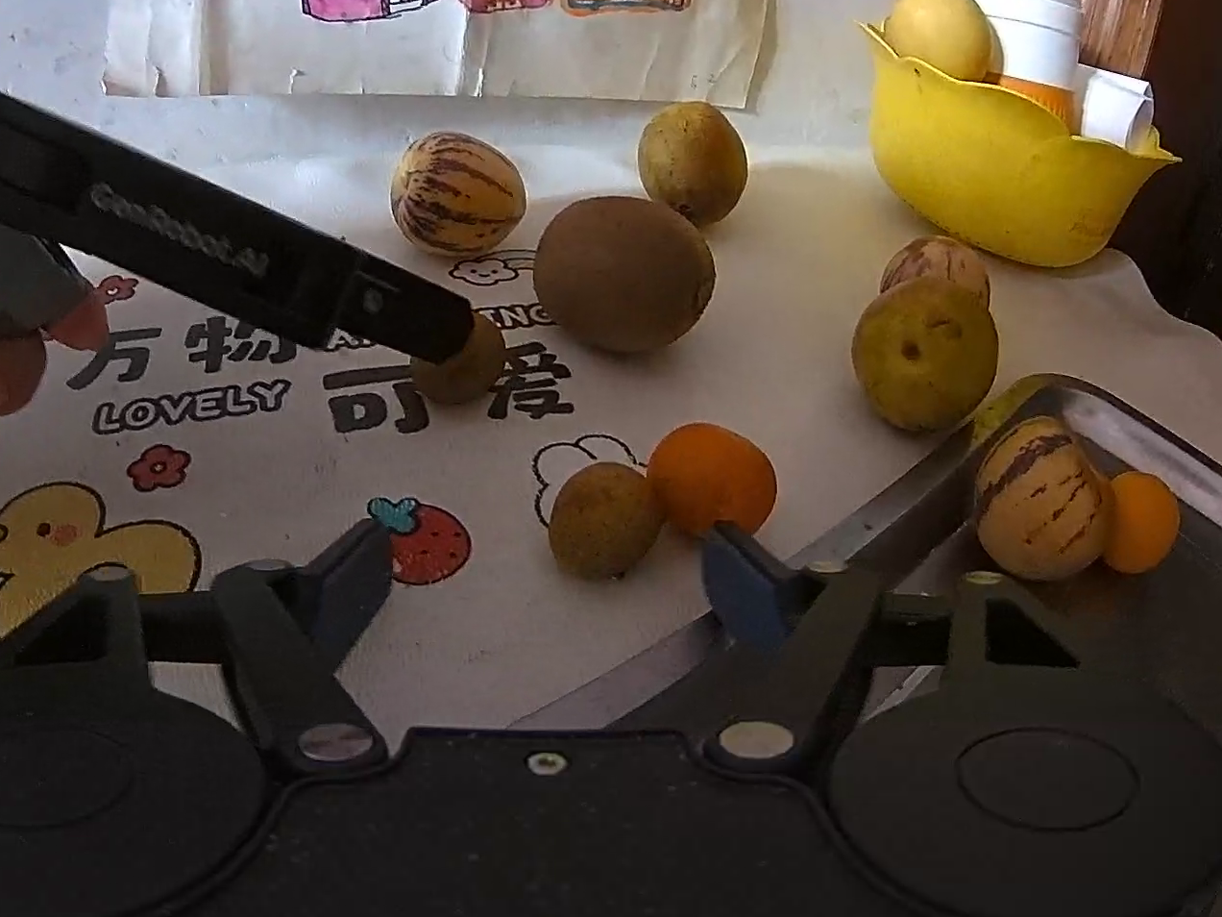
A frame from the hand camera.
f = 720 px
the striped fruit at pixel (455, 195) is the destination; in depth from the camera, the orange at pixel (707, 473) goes farther
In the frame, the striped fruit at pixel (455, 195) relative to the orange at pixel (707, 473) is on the left.
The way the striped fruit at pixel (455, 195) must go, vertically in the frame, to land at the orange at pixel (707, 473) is down.
